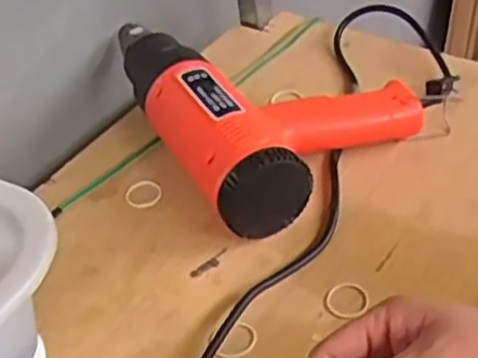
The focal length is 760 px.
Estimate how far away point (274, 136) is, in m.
0.60
